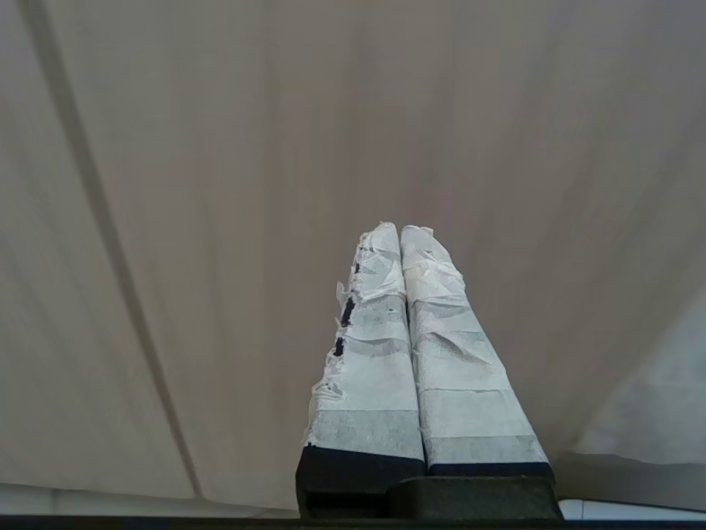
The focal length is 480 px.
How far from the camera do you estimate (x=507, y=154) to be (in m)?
0.27

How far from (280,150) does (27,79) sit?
0.14 metres

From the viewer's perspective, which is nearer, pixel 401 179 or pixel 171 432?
pixel 401 179

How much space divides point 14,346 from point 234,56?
0.35 m

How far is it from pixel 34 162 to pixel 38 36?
7.9cm

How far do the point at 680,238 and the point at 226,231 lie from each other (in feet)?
0.95

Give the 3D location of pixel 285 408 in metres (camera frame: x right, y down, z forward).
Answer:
(-0.064, 0.138, 0.464)

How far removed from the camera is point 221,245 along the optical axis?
1.057 ft

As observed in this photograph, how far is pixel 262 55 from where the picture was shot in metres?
0.24

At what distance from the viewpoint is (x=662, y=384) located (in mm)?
403

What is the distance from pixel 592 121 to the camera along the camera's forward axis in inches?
9.90

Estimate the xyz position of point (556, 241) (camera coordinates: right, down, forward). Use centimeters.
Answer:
(13.1, -1.5, 30.6)

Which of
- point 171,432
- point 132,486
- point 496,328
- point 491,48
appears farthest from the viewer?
point 132,486

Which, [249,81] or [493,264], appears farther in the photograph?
[493,264]

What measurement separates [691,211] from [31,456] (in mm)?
730

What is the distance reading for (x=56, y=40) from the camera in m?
0.24

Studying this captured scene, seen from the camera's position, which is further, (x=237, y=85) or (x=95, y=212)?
(x=95, y=212)

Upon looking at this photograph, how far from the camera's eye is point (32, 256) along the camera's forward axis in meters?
0.34

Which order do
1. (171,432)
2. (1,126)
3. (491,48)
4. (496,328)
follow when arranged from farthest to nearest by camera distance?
(171,432)
(496,328)
(1,126)
(491,48)

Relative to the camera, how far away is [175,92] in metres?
0.25

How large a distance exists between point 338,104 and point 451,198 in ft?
0.29

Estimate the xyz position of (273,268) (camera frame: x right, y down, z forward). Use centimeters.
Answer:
(-5.4, 0.2, 33.3)

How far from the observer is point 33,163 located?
11.38 inches
